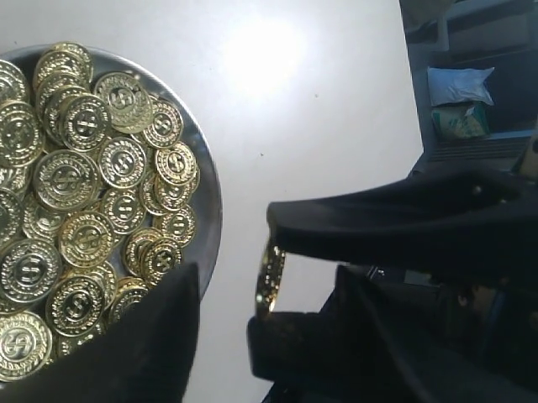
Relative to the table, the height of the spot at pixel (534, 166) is 0.23 m.
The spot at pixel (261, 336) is 0.15 m above the table.
